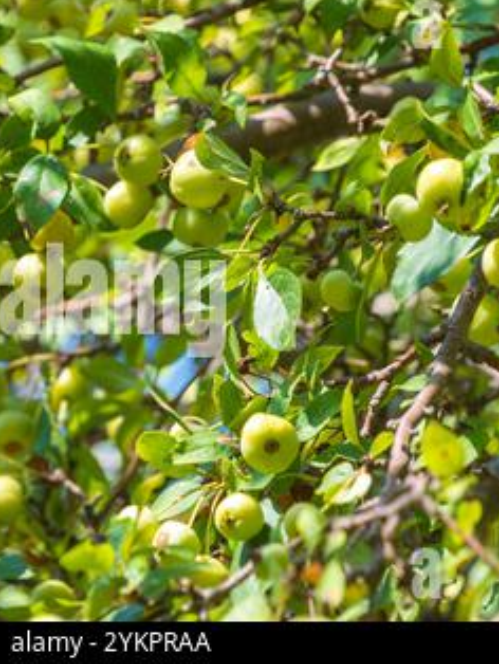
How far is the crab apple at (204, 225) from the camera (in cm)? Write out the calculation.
Endpoints: (172, 227), (228, 227)
Real span: about 7.6 cm
Span in pixels = 228 - 172 = 56 px
Focal length: about 1620 px
Depth = focal length * real span / span in pixels = 1620 * 7.6 / 56 = 219.9 cm
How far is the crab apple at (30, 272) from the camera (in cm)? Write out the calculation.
Endpoints: (28, 253), (28, 283)
Real span: about 4.2 cm
Span in pixels = 283 - 253 = 30 px
Depth = focal length * real span / span in pixels = 1620 * 4.2 / 30 = 226.8 cm
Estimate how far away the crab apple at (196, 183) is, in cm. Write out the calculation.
Endpoints: (172, 163), (220, 204)
Real span: about 8.0 cm
Span in pixels = sqrt((220 - 172)^2 + (204 - 163)^2) = 63 px
Depth = focal length * real span / span in pixels = 1620 * 8.0 / 63 = 205.7 cm
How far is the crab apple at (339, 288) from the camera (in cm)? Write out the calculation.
Endpoints: (340, 268), (340, 312)
Real span: about 5.5 cm
Span in pixels = 312 - 268 = 44 px
Depth = focal length * real span / span in pixels = 1620 * 5.5 / 44 = 202.5 cm
